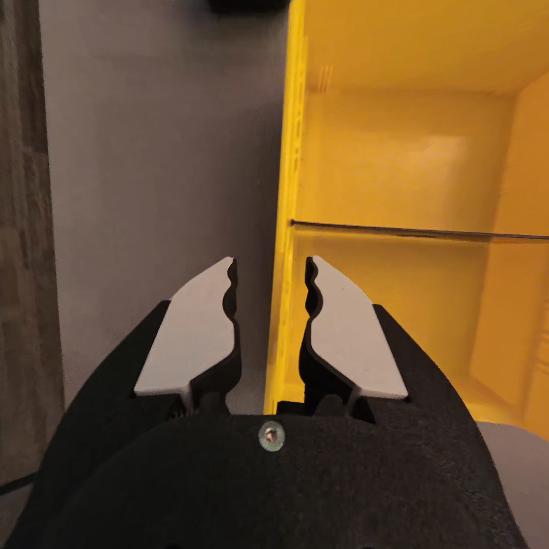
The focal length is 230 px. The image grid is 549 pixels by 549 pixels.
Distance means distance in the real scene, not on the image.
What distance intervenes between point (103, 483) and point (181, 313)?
0.164 feet

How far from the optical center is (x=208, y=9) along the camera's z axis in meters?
0.212

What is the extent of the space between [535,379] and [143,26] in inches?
17.89

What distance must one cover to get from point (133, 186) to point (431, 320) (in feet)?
1.088

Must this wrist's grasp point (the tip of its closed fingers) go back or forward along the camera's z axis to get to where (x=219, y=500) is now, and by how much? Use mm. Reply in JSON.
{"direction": "back", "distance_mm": 103}

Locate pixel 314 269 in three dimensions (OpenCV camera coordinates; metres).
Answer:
(0.020, -0.003, 0.115)

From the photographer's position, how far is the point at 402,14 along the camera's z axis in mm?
146

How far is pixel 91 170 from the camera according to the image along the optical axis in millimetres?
236

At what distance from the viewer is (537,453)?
0.788 feet

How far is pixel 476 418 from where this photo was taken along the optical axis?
0.620 feet

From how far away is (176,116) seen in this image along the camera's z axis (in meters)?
0.225

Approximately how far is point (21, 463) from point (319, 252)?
6.143 ft

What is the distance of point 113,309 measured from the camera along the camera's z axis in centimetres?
25.2

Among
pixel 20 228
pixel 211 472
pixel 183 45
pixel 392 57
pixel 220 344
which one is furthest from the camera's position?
pixel 20 228

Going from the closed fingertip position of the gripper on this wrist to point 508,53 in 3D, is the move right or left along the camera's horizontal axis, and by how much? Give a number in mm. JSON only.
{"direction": "right", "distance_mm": 171}

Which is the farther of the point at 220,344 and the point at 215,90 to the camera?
the point at 215,90

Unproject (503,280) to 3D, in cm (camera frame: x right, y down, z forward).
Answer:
(20.4, 0.5, 20.5)

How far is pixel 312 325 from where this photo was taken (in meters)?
0.082

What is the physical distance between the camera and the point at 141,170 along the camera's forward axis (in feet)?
0.765

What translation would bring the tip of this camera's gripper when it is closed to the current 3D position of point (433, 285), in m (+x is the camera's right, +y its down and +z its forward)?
(0.157, 0.020, 0.083)

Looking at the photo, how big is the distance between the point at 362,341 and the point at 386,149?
0.209 meters

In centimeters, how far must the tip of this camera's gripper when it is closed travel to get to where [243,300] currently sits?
10.8

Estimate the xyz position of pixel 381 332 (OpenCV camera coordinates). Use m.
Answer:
(0.037, 0.020, 0.080)

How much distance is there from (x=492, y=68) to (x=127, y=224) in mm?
347

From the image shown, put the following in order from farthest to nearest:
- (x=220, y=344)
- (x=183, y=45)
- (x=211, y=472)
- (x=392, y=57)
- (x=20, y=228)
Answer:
(x=20, y=228) > (x=183, y=45) > (x=392, y=57) > (x=220, y=344) > (x=211, y=472)

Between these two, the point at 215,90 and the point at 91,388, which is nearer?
the point at 91,388

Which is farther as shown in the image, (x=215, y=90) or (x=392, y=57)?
(x=215, y=90)
